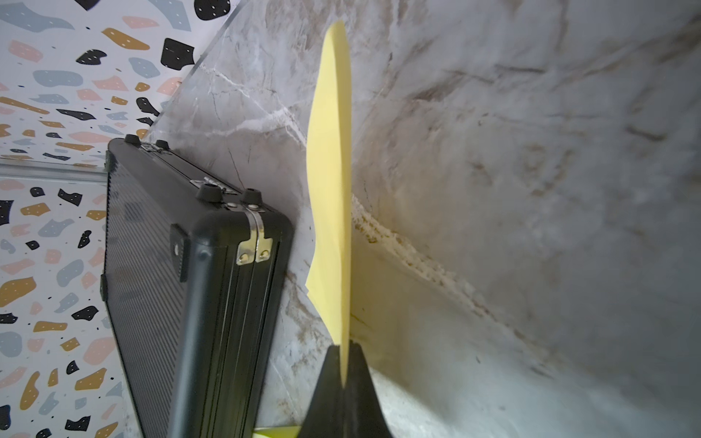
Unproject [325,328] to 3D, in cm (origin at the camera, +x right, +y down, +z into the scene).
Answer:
(-1.3, 6.5, 15.5)

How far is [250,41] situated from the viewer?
8.18 inches

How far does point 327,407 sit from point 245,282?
0.103m

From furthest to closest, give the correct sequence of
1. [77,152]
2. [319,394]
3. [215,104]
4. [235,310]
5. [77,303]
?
[77,303], [77,152], [215,104], [235,310], [319,394]

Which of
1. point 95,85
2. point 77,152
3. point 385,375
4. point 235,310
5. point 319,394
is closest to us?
point 319,394

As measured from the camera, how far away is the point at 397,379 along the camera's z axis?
0.404 feet

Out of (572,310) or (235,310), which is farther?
(235,310)

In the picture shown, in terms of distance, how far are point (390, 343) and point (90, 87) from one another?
51.7 centimetres

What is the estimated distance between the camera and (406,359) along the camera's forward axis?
0.393 ft

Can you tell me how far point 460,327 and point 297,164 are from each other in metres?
0.131

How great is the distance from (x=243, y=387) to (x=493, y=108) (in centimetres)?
21.7

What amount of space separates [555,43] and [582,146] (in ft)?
0.114

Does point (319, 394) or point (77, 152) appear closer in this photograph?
point (319, 394)

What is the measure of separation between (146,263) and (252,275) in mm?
108

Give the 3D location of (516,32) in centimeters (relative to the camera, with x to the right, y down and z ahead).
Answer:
(6.4, -6.4, 9.1)

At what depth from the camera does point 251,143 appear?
0.208 meters

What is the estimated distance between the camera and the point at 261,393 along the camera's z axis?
0.200 meters

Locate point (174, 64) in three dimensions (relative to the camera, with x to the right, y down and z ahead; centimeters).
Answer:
(-23.3, -19.5, 33.3)

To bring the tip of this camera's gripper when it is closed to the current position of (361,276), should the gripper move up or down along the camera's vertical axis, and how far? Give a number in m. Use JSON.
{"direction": "up", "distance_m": 0.020}

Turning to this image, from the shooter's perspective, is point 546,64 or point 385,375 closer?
point 546,64

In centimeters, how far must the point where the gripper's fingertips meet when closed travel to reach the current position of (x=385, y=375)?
4.6

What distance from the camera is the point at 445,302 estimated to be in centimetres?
10.8

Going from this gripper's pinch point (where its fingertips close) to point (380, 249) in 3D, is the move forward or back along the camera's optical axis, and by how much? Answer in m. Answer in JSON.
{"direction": "forward", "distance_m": 0.033}

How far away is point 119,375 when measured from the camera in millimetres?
626

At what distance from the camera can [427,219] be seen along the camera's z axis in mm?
113

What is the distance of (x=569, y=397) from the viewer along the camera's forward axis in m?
0.083

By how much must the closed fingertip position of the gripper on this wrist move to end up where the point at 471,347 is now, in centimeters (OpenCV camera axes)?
(5.1, -0.1, 0.6)
